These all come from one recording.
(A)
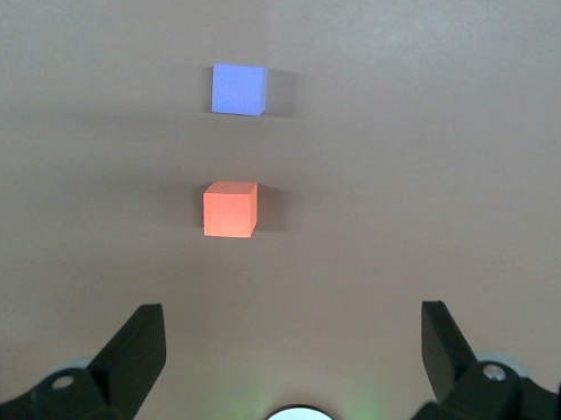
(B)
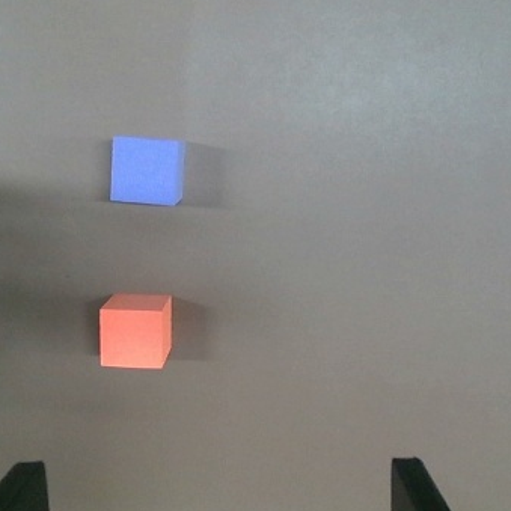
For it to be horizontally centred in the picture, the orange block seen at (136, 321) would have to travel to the right.
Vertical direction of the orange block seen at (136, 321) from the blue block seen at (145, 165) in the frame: down
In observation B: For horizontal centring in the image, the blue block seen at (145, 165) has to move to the right.
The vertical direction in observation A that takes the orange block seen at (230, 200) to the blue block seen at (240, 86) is up.
